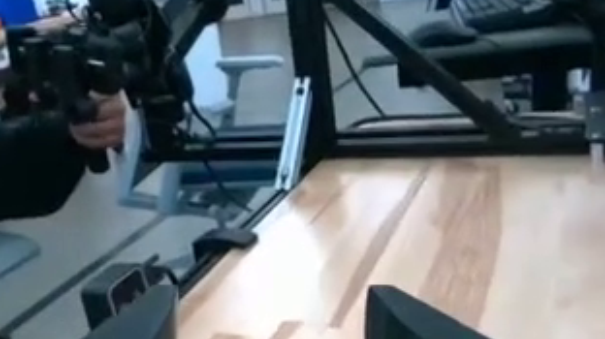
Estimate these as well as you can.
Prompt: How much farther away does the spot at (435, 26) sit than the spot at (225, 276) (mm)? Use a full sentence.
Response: How much farther the spot at (435, 26) is than the spot at (225, 276) from the camera: 587 millimeters.

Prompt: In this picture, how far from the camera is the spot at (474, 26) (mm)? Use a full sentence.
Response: The spot at (474, 26) lies at roughly 1159 millimeters from the camera.

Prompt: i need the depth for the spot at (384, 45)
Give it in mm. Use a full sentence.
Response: From the viewpoint of this photo, the spot at (384, 45) is 769 millimeters away.

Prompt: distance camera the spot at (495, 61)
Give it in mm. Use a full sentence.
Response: The camera's distance to the spot at (495, 61) comes out to 1103 millimeters.

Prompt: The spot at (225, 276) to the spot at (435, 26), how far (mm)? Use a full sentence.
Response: A string stretched from the spot at (225, 276) to the spot at (435, 26) would measure 736 millimeters.

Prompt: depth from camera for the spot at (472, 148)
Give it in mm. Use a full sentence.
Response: Relative to the camera, the spot at (472, 148) sits at a depth of 770 millimeters.

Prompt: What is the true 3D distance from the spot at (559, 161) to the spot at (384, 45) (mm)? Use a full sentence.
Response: The vector from the spot at (559, 161) to the spot at (384, 45) has a length of 230 millimeters.

